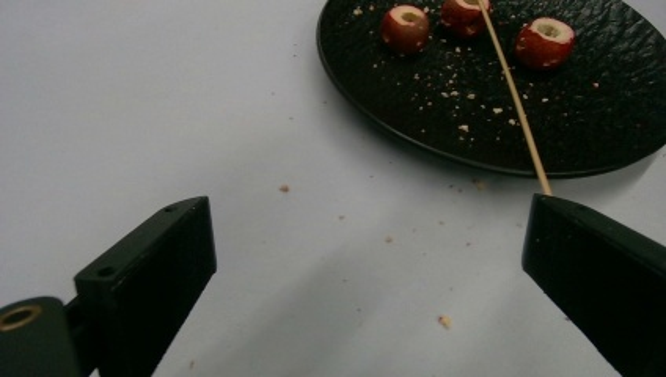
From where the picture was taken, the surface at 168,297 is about 72 mm away.
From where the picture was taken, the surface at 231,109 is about 199 mm away.
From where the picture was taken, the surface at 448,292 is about 143 mm away.
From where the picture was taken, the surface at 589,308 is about 74 mm away.
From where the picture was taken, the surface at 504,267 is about 149 mm away.
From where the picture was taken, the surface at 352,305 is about 140 mm away.
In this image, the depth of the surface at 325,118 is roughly 196 mm.
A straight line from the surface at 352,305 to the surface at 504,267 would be 69 mm long.
